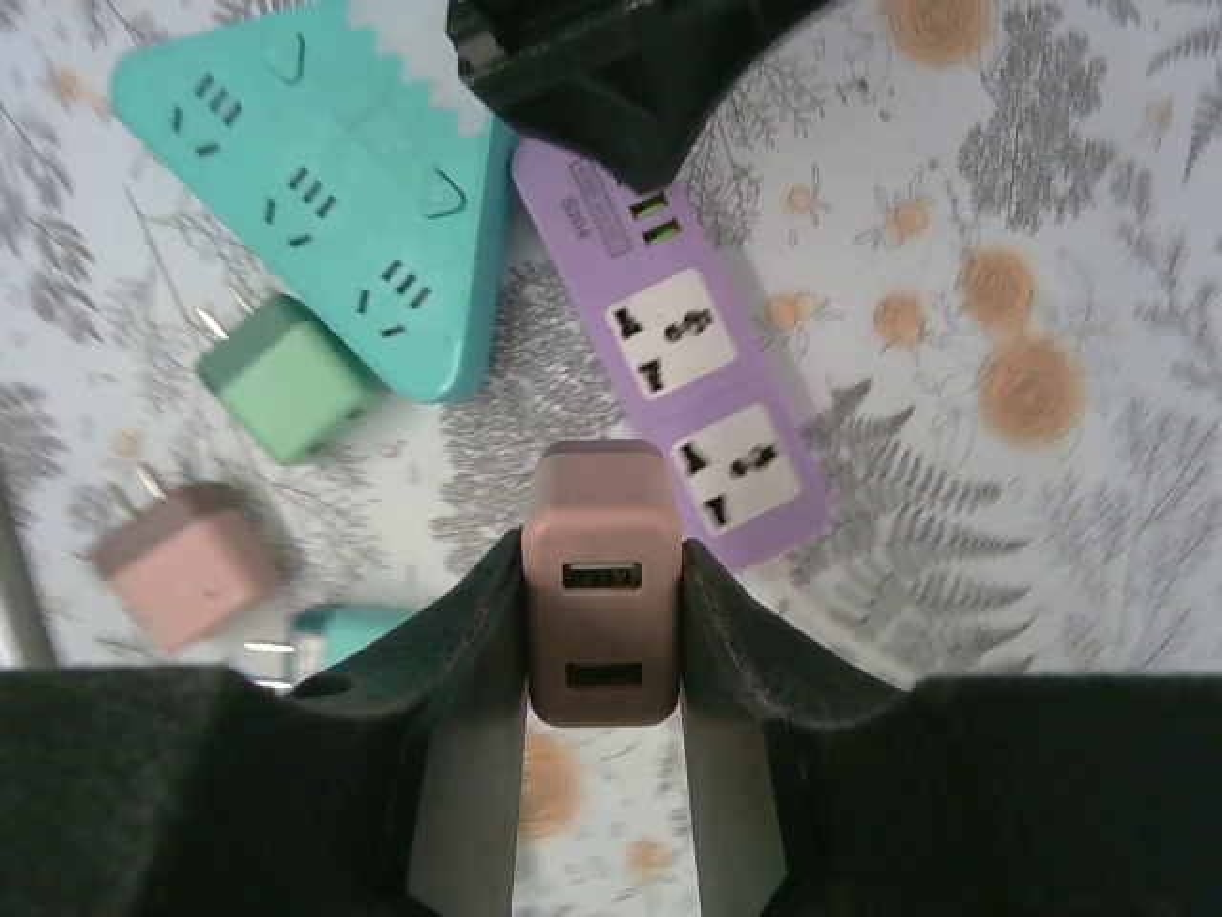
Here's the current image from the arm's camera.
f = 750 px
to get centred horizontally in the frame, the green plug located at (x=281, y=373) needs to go right.
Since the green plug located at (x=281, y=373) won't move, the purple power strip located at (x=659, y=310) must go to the left in the image to meet it.
